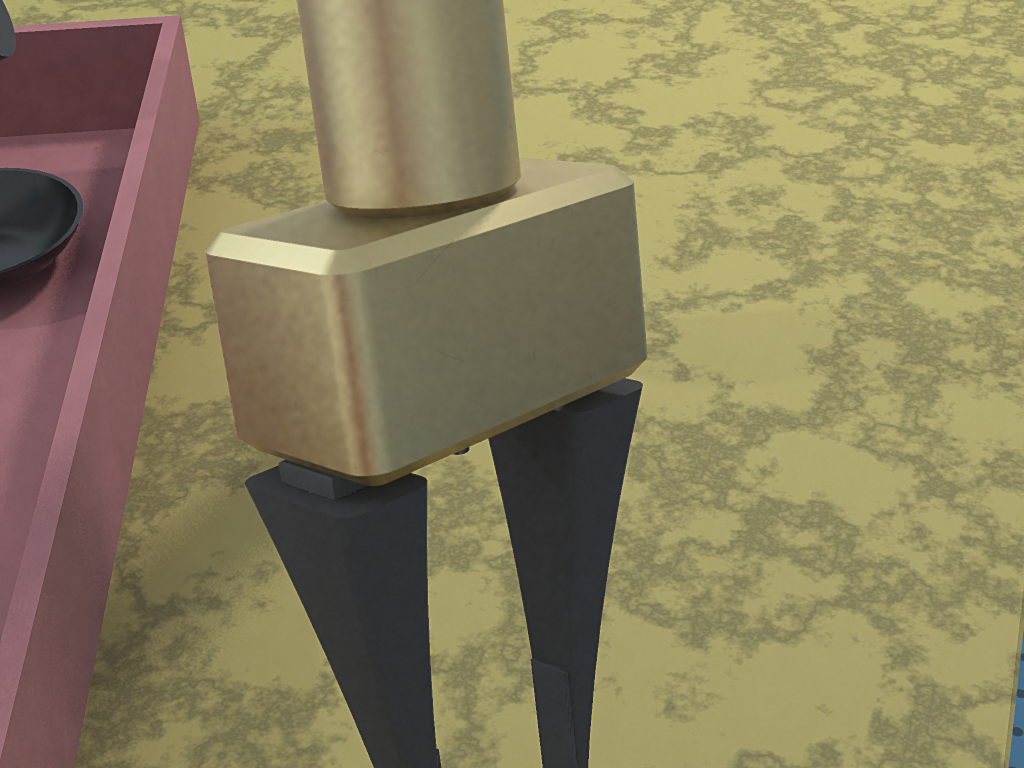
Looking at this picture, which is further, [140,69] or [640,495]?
[140,69]

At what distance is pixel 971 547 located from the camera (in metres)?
0.677

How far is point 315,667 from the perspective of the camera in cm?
63.6

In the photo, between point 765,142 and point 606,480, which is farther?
point 765,142

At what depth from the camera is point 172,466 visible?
74.1 centimetres

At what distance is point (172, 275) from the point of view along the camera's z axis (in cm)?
87.5

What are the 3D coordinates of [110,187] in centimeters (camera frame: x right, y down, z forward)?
(-24.8, -12.2, 95.1)

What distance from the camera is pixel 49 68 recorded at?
0.981m

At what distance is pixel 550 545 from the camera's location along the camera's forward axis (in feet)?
1.392

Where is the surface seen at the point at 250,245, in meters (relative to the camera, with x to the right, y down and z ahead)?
(-0.060, -0.032, 0.354)

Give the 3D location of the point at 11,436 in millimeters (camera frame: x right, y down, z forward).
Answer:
(-247, 26, 760)

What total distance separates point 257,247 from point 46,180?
60.2 centimetres

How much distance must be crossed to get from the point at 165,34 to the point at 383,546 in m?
0.672

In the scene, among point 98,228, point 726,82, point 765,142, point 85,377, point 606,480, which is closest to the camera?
point 606,480

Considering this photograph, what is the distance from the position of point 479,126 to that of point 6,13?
2.060ft

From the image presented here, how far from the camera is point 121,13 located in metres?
1.165

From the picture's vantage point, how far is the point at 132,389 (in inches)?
29.71

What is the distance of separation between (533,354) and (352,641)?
0.274ft

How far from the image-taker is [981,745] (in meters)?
0.592

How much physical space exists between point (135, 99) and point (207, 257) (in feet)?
2.215

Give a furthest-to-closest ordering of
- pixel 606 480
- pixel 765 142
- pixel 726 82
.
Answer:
1. pixel 726 82
2. pixel 765 142
3. pixel 606 480

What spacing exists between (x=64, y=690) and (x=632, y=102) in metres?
0.583

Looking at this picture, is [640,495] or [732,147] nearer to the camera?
[640,495]
